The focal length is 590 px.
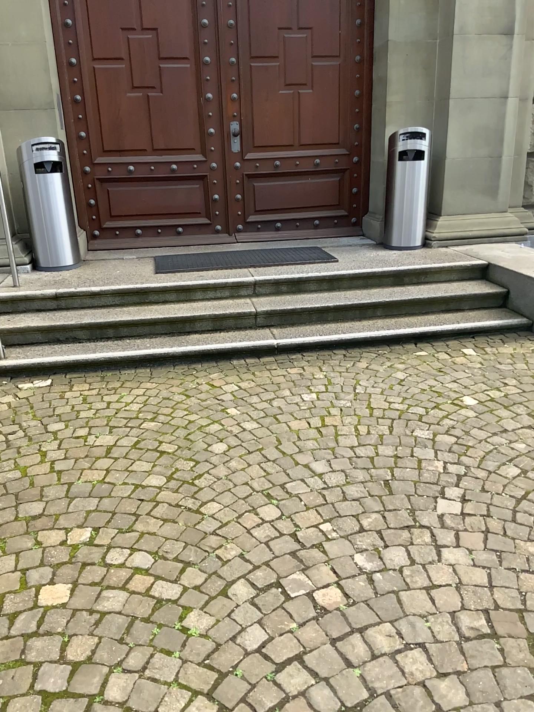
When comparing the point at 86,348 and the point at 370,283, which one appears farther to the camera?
the point at 370,283

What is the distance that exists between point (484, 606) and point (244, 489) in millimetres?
1034

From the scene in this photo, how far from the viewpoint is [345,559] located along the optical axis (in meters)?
2.10

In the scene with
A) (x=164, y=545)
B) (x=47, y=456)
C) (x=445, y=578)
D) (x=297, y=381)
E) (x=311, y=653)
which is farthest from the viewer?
(x=297, y=381)

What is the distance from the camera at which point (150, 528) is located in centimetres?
228

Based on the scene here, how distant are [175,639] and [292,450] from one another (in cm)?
118

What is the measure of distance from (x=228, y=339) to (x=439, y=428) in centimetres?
164

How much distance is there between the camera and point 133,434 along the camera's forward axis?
9.84 ft

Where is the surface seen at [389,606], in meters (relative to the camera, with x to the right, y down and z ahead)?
(0.39, 0.82, 1.88)

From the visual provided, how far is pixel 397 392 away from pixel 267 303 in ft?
4.52

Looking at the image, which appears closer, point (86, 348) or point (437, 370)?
point (437, 370)

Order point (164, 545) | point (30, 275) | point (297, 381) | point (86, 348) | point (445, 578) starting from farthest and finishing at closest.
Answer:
point (30, 275) > point (86, 348) > point (297, 381) > point (164, 545) > point (445, 578)

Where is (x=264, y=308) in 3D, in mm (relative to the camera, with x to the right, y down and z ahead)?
(-12, -288, 4340)

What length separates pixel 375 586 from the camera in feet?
6.45

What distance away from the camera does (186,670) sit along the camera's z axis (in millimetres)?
1673

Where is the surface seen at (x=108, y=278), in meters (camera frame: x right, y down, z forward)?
(-1.20, -0.53, 4.52)

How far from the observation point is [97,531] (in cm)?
227

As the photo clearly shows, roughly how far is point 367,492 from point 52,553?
4.09 ft

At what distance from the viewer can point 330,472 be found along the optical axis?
2.62 m

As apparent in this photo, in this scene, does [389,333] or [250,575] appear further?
[389,333]

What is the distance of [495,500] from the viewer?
2367 millimetres

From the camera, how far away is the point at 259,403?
331cm

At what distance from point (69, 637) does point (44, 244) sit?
3.67 meters
